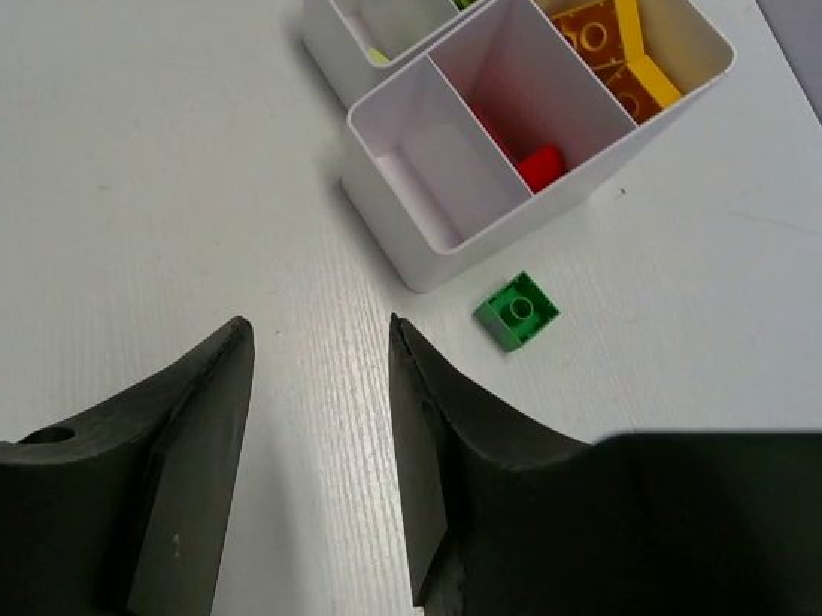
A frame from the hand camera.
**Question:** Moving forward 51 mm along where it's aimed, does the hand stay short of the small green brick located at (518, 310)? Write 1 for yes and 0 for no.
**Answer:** 1

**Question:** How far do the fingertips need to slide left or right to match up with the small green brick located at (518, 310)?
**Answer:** Close to 107 mm right.

